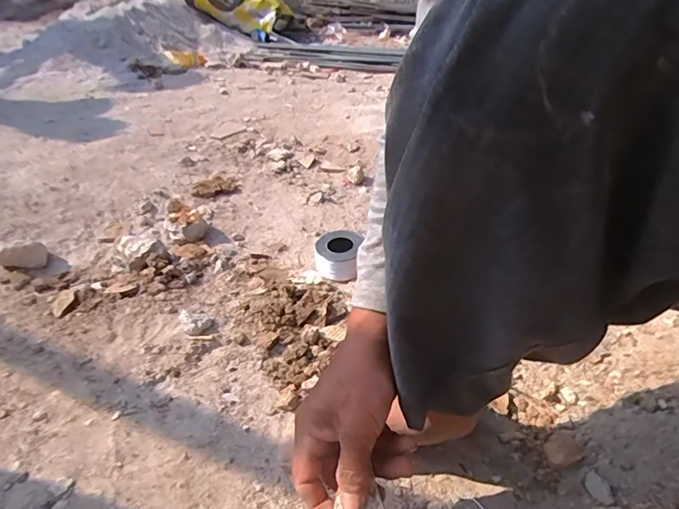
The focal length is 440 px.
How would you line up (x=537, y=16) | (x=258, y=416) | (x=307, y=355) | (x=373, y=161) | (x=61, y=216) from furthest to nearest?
(x=373, y=161) > (x=61, y=216) > (x=307, y=355) > (x=258, y=416) > (x=537, y=16)

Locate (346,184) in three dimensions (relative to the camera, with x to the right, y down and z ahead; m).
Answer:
(0.015, -0.149, 0.935)

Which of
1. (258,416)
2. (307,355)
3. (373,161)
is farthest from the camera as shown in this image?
(373,161)

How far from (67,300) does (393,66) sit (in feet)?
4.78

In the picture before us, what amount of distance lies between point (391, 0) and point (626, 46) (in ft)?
7.76

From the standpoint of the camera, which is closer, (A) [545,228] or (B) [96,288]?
(A) [545,228]

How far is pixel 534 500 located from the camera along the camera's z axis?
425 mm

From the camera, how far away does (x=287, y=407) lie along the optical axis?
50.6 cm

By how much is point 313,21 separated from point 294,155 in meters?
1.50

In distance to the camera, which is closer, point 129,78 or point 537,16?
point 537,16

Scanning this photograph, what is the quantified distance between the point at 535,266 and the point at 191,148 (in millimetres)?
998

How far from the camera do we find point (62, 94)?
1.33 metres

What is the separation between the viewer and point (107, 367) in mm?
547

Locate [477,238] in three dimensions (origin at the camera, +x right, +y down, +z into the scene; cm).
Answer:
(6.5, -0.8, 20.4)

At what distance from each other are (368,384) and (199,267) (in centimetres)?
47.0

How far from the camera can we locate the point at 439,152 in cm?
17.7

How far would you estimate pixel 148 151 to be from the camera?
1026mm

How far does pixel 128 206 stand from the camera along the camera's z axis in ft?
2.79

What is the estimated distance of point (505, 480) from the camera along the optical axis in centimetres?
44.0

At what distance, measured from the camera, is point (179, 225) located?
77.0 cm

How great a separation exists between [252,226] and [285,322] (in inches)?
11.09

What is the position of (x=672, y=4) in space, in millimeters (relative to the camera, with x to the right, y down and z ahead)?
(94, -71, 123)

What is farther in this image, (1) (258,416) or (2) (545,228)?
(1) (258,416)
